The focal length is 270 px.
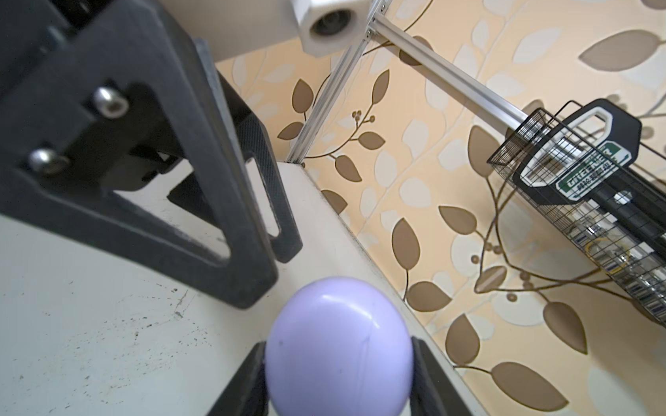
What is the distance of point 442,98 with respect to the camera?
58.5 centimetres

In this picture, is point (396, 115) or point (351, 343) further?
point (396, 115)

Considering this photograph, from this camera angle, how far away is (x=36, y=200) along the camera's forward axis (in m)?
0.07

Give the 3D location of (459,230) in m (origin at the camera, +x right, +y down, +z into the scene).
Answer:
(0.273, 0.045, 0.567)

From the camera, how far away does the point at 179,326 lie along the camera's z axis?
12.77 inches

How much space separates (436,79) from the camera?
59.3 centimetres

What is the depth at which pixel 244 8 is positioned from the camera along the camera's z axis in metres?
0.10

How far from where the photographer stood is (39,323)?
26.1 centimetres

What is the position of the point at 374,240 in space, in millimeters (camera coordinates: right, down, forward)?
(111, 78, 699)

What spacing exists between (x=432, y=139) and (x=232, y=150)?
1.946ft

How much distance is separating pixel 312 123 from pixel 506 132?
508 millimetres

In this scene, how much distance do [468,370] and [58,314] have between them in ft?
2.19

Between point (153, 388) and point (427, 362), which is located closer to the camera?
point (427, 362)

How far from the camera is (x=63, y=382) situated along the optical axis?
0.24 metres

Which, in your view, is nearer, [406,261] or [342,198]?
[406,261]

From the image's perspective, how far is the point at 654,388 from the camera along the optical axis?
396mm

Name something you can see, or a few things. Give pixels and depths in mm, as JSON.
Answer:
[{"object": "lavender charging case", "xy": [338, 357], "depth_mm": 83}]

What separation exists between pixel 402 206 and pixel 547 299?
318 mm
